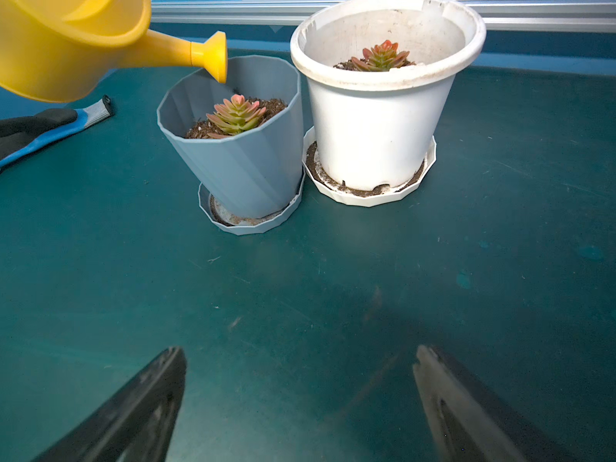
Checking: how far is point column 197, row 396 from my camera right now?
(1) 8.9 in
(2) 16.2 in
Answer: 1
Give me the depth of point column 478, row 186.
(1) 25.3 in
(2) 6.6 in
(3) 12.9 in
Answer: 3
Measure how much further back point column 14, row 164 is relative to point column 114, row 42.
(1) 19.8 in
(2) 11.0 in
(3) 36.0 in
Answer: 2
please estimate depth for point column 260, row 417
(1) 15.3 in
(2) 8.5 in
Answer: 2
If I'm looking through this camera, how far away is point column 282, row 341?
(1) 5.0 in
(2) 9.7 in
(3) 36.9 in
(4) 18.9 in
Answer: 2
